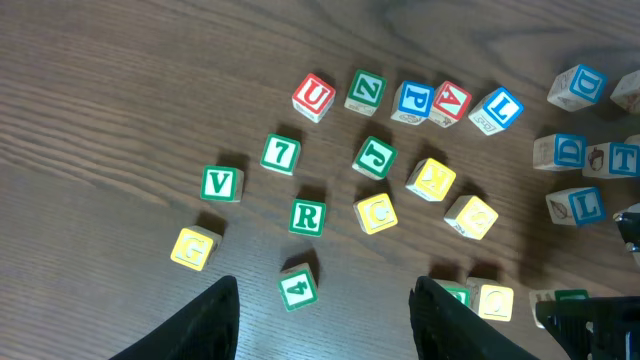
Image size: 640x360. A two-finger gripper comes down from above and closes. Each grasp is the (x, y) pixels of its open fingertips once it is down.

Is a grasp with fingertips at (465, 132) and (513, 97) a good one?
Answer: Yes

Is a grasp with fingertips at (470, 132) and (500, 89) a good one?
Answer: Yes

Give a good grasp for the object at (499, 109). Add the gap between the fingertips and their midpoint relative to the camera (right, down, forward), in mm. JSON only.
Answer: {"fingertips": [[465, 140], [512, 87]], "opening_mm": 75, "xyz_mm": [168, -66, 324]}

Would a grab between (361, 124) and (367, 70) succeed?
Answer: Yes

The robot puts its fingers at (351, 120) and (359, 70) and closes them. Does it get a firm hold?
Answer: Yes

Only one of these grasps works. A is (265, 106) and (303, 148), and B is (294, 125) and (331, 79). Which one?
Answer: B

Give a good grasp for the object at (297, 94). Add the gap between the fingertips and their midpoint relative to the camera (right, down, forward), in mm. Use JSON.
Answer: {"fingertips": [[291, 87], [336, 118]], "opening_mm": 53, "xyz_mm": [-8, -76, 320]}

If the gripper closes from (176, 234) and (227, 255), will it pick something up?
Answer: Yes

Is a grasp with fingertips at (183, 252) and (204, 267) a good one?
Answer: No

